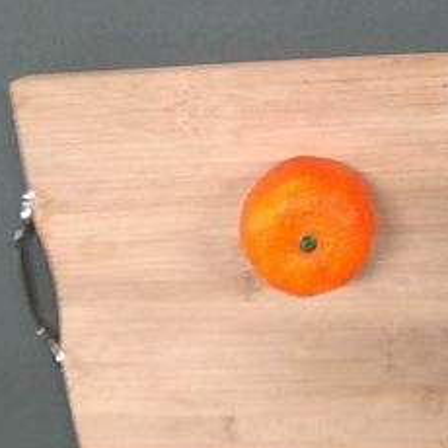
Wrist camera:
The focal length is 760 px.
### If this photo were rotated 90 degrees clockwise, would the orange at (306, 219) end up nearer the top or bottom? Format: JSON
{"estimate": "bottom"}

### Would the orange at (306, 219) mostly fit inside a crop of the image's right half? Format: JSON
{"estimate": "yes"}

